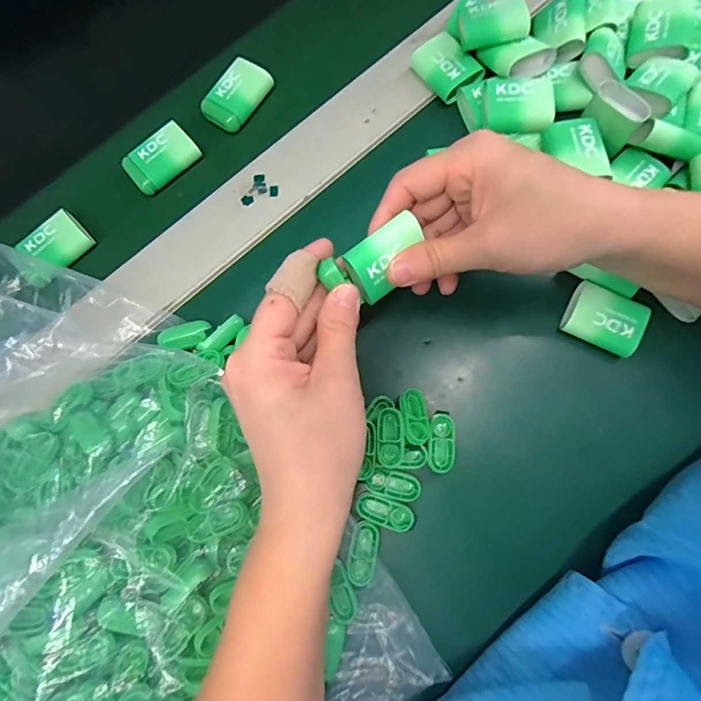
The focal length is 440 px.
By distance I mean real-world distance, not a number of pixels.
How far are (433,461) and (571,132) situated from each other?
0.728ft

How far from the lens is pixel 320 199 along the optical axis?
12.17 inches

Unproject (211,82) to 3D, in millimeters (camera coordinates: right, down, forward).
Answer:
(-104, -201, 328)

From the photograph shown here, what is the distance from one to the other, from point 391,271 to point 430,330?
0.271 ft

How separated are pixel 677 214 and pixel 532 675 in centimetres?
23.5

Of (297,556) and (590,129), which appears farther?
(590,129)

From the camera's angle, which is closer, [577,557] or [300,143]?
[577,557]

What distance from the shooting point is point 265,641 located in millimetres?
183

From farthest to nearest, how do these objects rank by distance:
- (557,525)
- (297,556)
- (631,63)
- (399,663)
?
(631,63) > (557,525) > (399,663) > (297,556)

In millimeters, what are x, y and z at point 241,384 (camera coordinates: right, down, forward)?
(-48, 15, 191)

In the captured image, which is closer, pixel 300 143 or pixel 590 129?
pixel 590 129

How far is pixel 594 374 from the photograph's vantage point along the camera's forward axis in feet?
0.903

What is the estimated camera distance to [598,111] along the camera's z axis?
10.80 inches

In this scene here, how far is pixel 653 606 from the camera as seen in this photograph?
212 millimetres

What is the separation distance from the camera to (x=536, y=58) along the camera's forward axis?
295mm

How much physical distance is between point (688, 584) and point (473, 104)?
305 mm

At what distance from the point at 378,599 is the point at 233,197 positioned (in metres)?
0.276

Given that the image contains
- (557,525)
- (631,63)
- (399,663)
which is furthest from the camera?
(631,63)

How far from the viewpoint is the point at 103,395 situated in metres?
0.273

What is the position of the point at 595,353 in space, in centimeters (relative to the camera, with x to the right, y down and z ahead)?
(15.4, 0.2, 27.6)

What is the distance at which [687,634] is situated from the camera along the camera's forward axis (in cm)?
19.9

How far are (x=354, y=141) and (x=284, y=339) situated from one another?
0.189 meters

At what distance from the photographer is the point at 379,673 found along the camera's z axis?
0.802 ft
